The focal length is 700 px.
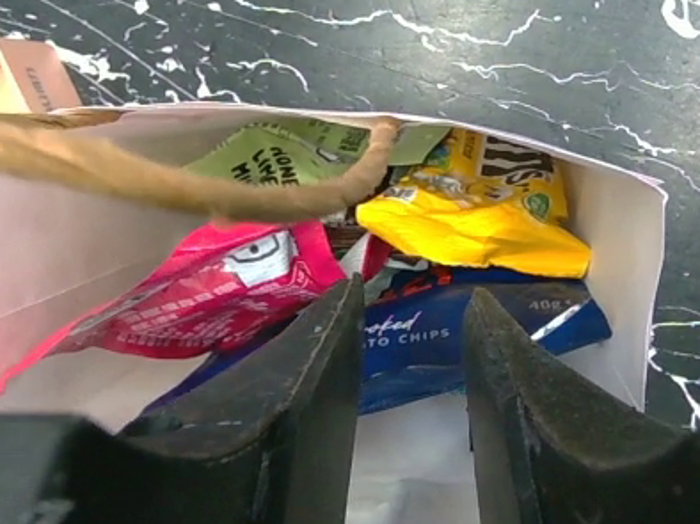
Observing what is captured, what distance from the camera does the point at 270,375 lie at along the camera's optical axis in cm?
9.5

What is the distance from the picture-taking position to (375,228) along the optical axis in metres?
0.189

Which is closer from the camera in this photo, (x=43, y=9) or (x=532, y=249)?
(x=532, y=249)

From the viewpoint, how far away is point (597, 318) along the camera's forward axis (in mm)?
150

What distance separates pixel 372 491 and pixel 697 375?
0.211m

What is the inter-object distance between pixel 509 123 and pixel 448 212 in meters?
0.135

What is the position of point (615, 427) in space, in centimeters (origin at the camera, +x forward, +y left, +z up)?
(7.3, -2.8, -1.8)

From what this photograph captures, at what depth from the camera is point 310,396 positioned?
8.7 centimetres

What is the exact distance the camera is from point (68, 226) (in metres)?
0.188

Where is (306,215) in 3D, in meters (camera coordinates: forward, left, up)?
(0.170, 0.010, 0.011)

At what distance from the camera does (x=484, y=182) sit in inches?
8.15

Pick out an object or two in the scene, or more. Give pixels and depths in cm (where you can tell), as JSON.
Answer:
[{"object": "cord handle", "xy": [112, 169]}, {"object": "blue chips bag", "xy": [448, 329]}, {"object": "pink-red packet", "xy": [192, 301], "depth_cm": 18.6}]

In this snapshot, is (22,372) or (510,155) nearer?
(22,372)

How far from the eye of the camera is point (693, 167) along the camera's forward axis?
0.297 m

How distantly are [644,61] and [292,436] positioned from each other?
0.276 m

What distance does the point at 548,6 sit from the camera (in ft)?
0.960

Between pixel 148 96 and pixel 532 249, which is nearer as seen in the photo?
pixel 532 249

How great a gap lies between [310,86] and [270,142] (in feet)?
0.352
